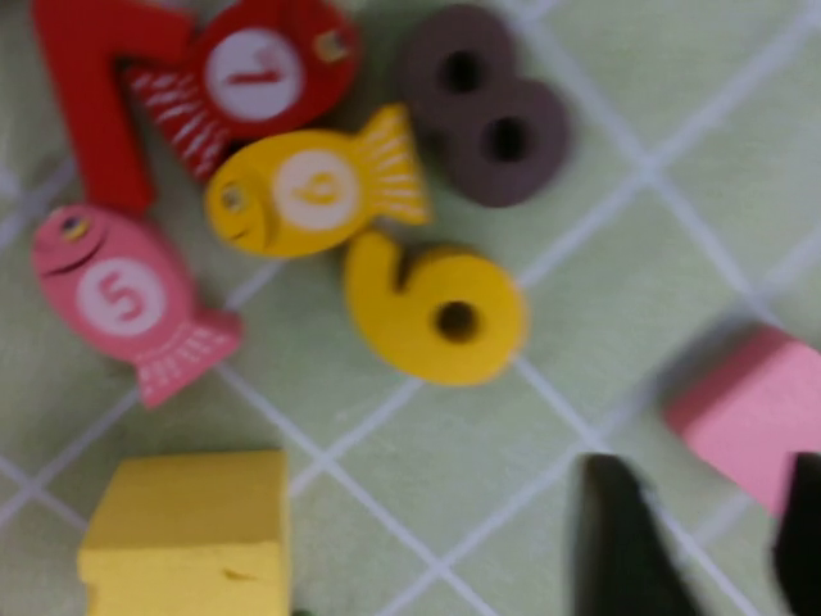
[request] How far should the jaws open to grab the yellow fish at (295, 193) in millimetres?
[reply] 22
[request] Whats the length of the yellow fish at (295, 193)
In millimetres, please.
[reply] 38
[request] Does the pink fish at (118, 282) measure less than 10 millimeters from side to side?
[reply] nope
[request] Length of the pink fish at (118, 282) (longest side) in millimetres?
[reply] 38
